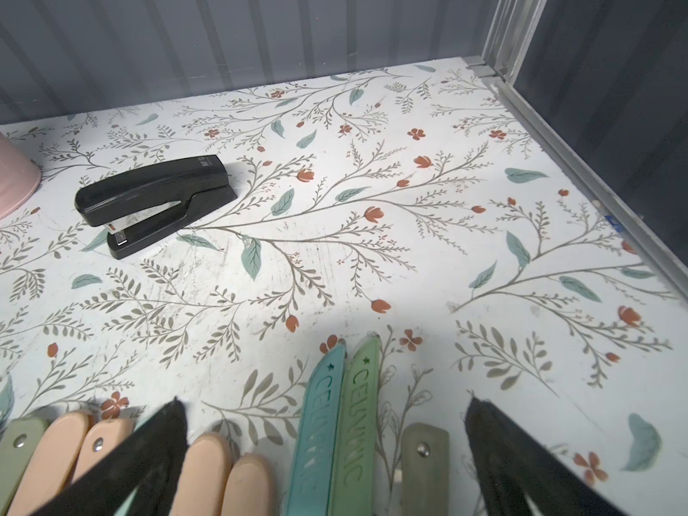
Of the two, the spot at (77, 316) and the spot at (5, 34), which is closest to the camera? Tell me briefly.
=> That would be the spot at (77, 316).
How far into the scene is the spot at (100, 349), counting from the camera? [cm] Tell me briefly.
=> Somewhere near 17.7cm.
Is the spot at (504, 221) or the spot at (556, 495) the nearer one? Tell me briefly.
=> The spot at (556, 495) is closest.
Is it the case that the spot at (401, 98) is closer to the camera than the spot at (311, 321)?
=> no
